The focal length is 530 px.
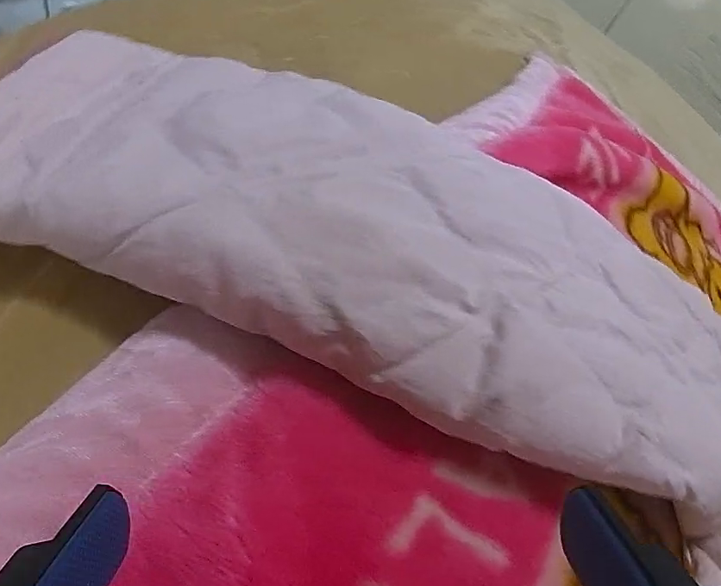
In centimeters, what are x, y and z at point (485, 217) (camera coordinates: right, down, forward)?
(5.4, -3.3, 22.5)

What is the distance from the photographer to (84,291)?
17.0cm

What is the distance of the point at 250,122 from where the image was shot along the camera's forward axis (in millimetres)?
201

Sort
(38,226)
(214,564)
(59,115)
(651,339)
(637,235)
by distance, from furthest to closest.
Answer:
(637,235), (651,339), (59,115), (38,226), (214,564)

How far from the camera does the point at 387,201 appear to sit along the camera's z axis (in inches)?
7.92

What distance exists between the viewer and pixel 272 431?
0.159 meters

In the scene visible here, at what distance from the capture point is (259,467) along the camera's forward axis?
150 millimetres

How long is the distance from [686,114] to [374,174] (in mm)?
1324

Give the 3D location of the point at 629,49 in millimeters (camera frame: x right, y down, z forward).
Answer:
(1233, -1150, 2046)

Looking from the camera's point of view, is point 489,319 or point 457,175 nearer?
point 489,319

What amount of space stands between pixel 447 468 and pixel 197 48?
28.8cm

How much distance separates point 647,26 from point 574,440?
2502 mm

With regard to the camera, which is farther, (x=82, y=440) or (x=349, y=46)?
(x=349, y=46)

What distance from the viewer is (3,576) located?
6.4 centimetres

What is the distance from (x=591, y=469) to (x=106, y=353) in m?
0.175

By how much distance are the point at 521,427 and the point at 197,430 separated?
10.6 centimetres

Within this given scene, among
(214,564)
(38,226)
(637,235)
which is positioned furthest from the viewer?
(637,235)

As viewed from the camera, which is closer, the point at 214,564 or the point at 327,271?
the point at 214,564

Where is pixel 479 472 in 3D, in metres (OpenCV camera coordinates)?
(0.045, 0.066, 0.185)

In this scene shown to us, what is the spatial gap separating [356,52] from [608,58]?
0.875 m

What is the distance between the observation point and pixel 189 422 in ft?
0.488

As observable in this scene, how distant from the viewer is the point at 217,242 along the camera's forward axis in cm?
15.7

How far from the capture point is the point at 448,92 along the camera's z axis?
408 millimetres
